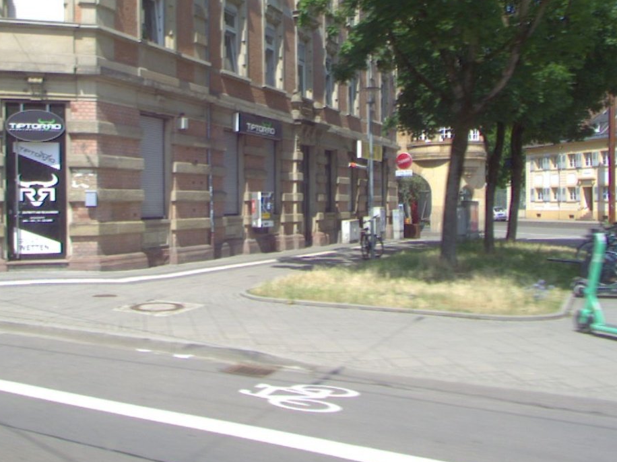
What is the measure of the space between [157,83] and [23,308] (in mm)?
7156

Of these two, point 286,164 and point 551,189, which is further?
point 551,189

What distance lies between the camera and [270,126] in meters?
20.5

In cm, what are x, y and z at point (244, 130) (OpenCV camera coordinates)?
(-185, -281, 1894)

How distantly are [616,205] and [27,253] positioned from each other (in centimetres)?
6221

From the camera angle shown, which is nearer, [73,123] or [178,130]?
[73,123]

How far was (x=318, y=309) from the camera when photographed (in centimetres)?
965

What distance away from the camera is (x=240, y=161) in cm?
1959

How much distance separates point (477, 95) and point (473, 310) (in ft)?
26.8

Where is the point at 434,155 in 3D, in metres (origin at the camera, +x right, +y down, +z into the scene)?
(7.75, -4.60, 43.08)

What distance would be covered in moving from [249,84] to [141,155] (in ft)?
18.4

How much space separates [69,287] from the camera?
1094 cm

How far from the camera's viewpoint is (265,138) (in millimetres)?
20728

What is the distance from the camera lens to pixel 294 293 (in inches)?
420

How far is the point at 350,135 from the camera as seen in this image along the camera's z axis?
90.4 ft

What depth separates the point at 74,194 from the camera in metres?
13.0

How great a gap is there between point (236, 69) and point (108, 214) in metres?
7.62

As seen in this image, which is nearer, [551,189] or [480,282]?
[480,282]

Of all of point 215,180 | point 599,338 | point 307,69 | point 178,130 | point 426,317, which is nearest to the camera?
point 599,338

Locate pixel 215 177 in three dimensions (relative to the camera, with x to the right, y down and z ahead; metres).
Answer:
(-2.55, -1.39, 17.91)

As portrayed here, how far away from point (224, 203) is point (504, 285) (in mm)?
8467

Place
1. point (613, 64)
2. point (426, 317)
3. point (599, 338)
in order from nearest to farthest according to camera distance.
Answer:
point (599, 338), point (426, 317), point (613, 64)

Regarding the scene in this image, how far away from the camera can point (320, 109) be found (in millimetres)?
24299
